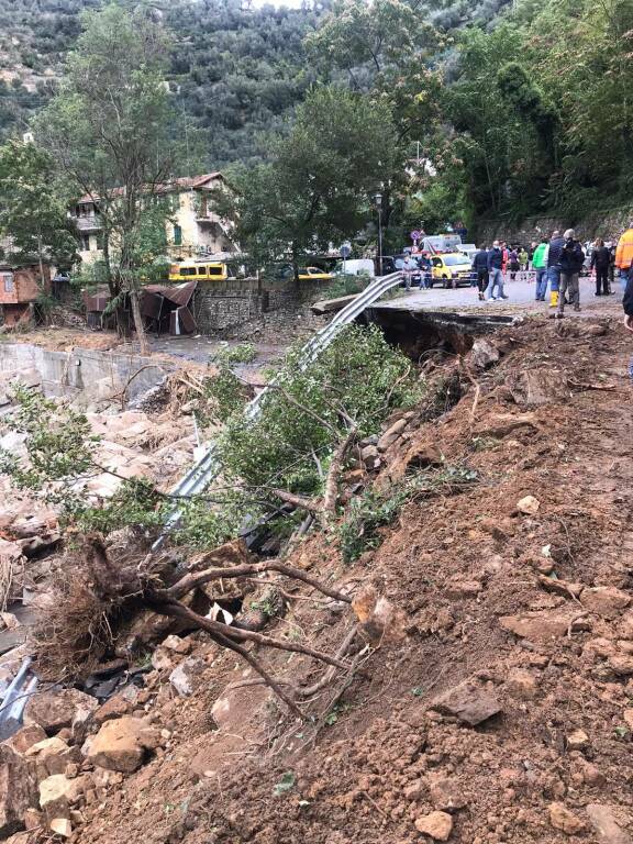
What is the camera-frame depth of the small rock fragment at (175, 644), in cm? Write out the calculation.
Edge pixels: (161, 644), (191, 647)
Physical size parallel to the image plane ≈ 31.0 cm
Apparent size = √((191 − 161)² + (647 − 644)²) = 30 px
Focal length ≈ 660 px
Distance from the camera = focal length × physical size ÷ apparent size = 660 × 31.0 ÷ 30 = 682.0 cm
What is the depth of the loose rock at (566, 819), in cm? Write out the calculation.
Edge pixels: (548, 805), (582, 832)
Physical size parallel to the image plane ≈ 16.6 cm
Apparent size = √((582 − 548)² + (832 − 805)²) = 43 px
Distance from the camera = focal length × physical size ÷ apparent size = 660 × 16.6 ÷ 43 = 254.8 cm
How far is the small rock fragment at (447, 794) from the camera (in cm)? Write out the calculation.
Edge pixels: (429, 794), (463, 794)
Physical size parallel to the image plane ≈ 14.3 cm
Apparent size = 463 − 429 = 34 px
Distance from the camera = focal length × physical size ÷ apparent size = 660 × 14.3 ÷ 34 = 277.6 cm
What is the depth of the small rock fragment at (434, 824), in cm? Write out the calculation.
Edge pixels: (414, 825), (453, 825)
Physical size parallel to the image plane ≈ 15.5 cm
Apparent size = 453 − 414 = 39 px
Distance from the camera = focal length × physical size ÷ apparent size = 660 × 15.5 ÷ 39 = 262.3 cm
